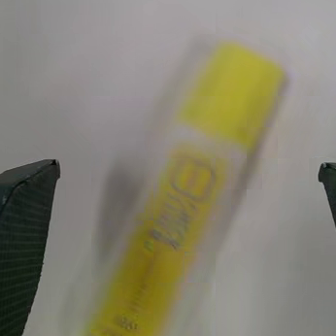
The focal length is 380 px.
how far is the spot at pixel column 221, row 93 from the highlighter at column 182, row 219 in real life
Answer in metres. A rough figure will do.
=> Looks like 0.05 metres.
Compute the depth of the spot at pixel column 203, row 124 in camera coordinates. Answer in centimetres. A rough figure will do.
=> Roughly 13 centimetres from the viewpoint.
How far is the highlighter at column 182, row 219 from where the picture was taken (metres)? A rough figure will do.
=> Maybe 0.12 metres.
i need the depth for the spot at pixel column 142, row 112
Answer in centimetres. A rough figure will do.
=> It's 13 centimetres away.
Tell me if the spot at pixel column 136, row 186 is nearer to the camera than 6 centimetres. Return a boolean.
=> false
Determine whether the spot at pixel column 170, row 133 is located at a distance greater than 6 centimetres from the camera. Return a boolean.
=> true
